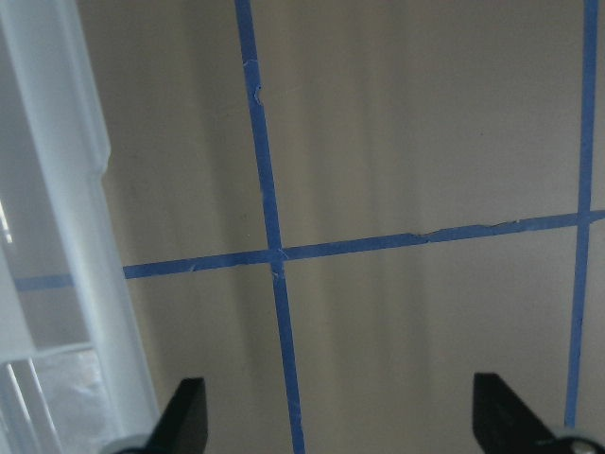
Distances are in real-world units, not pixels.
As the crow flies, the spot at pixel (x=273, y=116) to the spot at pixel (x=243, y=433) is 10.1 in.
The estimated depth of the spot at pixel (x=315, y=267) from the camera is 13.0 in.
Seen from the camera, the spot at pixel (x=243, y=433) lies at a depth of 14.3 in.
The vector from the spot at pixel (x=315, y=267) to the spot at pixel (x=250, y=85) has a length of 5.4 in.
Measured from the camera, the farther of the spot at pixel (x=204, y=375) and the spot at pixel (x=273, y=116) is the spot at pixel (x=204, y=375).
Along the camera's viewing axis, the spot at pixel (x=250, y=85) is 11.6 in out.
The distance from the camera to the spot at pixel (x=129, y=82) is 11.4 in.
